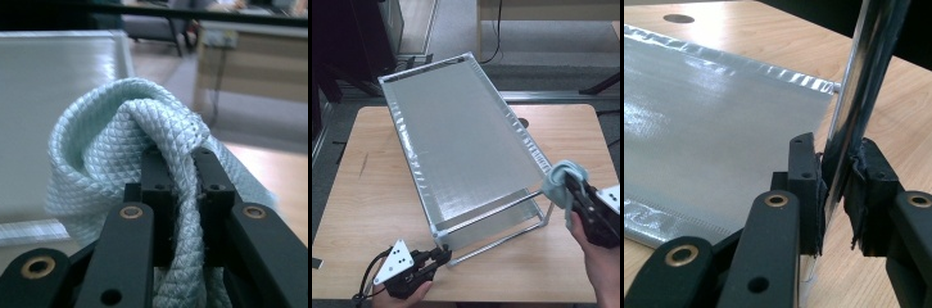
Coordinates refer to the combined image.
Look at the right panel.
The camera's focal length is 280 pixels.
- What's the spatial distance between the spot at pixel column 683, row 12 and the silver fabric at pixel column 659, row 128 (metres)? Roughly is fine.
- 0.36 m
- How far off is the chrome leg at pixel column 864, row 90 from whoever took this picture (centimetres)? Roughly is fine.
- 8 cm
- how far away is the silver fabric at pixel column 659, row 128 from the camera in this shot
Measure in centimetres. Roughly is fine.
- 25 cm
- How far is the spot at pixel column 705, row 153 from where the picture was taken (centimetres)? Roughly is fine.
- 23 cm
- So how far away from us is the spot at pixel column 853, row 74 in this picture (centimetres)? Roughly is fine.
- 8 cm
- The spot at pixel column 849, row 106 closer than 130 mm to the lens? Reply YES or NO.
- YES
